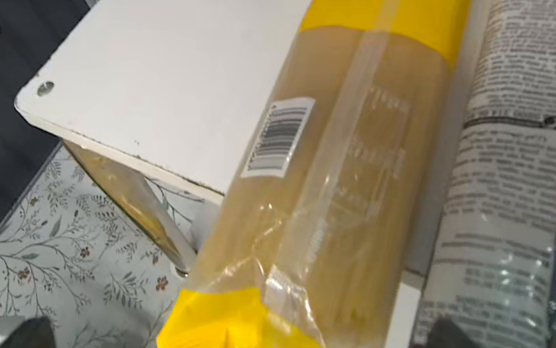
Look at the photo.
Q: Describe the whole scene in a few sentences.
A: A clear plastic package with yellow ends and tan contents lies across a white surface with worn edges. To its right is another clear-wrapped package covered in dense printed text. Below the white surface, a pale covering with a leafy floral pattern is visible, along with a shiny metal support.
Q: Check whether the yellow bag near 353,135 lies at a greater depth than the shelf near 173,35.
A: No
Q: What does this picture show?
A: It shows a see-through package of tan contents with yellow ends on a white shelf-like surface, next to a package covered in printed text.
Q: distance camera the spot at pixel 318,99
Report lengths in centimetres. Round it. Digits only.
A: 21
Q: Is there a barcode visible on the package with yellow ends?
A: Yes, there is a barcode on a white patch of the package.
